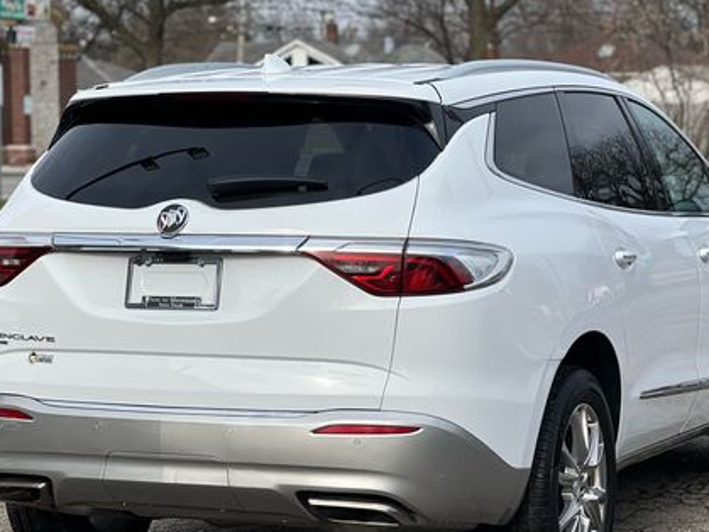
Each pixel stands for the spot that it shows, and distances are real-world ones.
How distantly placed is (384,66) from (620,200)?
1032mm

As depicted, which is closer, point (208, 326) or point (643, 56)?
point (208, 326)

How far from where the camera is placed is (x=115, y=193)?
5.36 metres

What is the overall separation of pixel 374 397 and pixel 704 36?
2484 centimetres

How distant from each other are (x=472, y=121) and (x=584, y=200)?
29.1 inches

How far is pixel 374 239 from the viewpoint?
16.3 ft

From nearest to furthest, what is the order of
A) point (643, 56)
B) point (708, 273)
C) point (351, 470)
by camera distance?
point (351, 470)
point (708, 273)
point (643, 56)

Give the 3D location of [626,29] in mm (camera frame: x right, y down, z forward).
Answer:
(4669, -4045, 29985)

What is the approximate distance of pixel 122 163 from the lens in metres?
5.45

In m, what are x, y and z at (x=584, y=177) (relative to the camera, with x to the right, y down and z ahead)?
(0.80, -0.31, 6.10)

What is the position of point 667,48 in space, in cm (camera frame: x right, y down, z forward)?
(522, -362, 2914)

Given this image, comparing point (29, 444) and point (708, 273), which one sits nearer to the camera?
point (29, 444)

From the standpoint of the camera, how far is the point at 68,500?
210 inches

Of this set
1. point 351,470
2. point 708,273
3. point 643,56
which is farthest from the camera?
point 643,56

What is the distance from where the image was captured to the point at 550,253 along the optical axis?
5.41 metres

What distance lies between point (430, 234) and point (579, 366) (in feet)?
3.31

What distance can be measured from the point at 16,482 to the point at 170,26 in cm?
6902

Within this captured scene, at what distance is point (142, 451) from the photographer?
5119mm

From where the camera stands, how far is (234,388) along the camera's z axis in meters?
5.05

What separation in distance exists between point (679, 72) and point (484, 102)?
2460cm

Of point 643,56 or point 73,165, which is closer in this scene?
point 73,165

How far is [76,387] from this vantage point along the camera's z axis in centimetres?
525

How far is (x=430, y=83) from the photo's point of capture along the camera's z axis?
539cm
